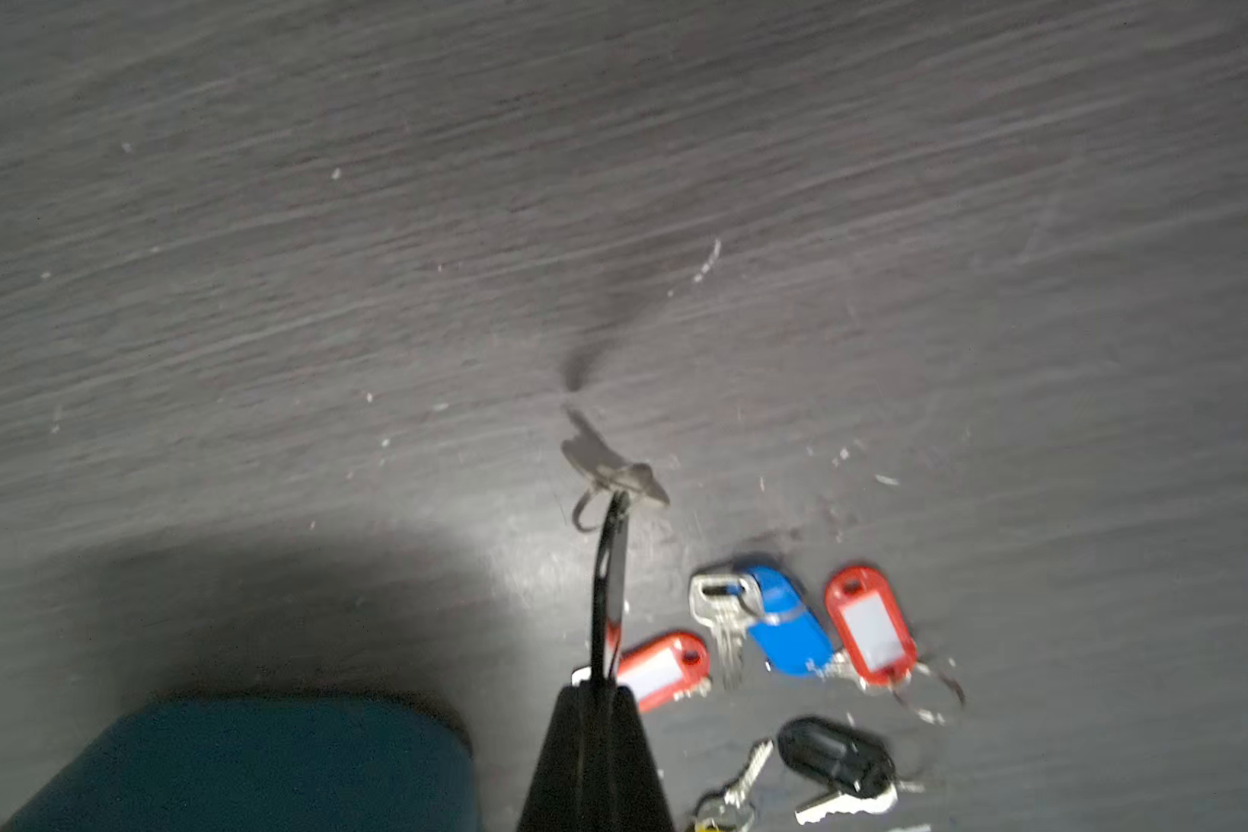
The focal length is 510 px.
- What width must the gripper clear to close on the tag at (863, 610)?
- Something like 2.2 cm.
- How far back from the lens is the tag at (863, 610)?
- Around 17.9 cm.
